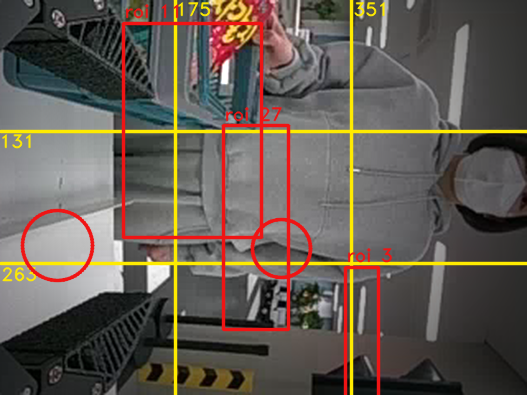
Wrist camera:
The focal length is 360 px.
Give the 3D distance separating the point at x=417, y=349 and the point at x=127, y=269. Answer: 7.6 feet.
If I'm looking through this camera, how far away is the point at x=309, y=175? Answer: 2.3 feet.
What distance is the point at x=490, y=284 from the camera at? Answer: 9.6 feet.
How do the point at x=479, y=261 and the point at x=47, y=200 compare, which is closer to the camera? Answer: The point at x=47, y=200.
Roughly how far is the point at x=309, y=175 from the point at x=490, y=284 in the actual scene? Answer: 9.8 feet.
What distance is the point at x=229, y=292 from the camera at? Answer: 17.7 feet.
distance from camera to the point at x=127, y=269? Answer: 7.5 feet.
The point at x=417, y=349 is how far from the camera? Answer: 9.3 feet.
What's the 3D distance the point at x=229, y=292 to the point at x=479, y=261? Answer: 11.3 feet.
